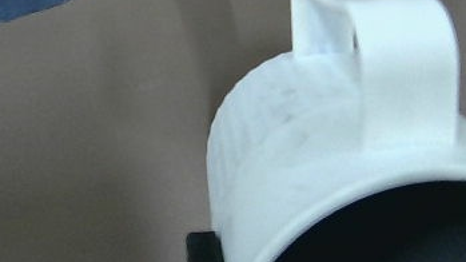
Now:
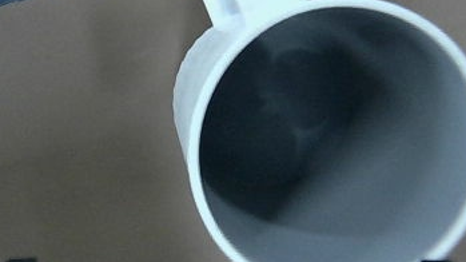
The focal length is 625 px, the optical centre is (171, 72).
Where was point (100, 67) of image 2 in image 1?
[101, 100]
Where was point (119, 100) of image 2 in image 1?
[123, 139]
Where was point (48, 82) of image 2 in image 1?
[39, 117]
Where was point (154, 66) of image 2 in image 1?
[164, 98]
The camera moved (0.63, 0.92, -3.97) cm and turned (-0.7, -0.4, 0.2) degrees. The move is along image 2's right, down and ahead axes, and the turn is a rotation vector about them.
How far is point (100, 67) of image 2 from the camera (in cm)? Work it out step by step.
In image 1: (101, 100)
Lens distortion: small
Corrected for the turn = (101, 100) rotated by (0.7, 0.4, -0.2) degrees = (106, 93)
Shift in y = 93 − 67 = 26 px
Pixels from centre = 93 − 72 = 21 px
Depth = (focal length × move down − pixels from centre × move ahead) ÷ shift = (625 × 0.92 − 21 × (-3.97)) ÷ 26 = (575 − (-83.37)) ÷ 26 = 658.37 ÷ 26 = 25.3 cm
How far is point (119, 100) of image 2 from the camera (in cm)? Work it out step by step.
In image 1: (123, 139)
Lens distortion: small
Corrected for the turn = (123, 139) rotated by (0.7, 0.4, -0.2) degrees = (128, 131)
Shift in y = 131 − 100 = 31 px
Pixels from centre = 131 − 72 = 59 px
Depth = (focal length × move down − pixels from centre × move ahead) ÷ shift = (625 × 0.92 − 59 × (-3.97)) ÷ 31 = (575 − (-234.23)) ÷ 31 = 809.23 ÷ 31 = 26.1 cm
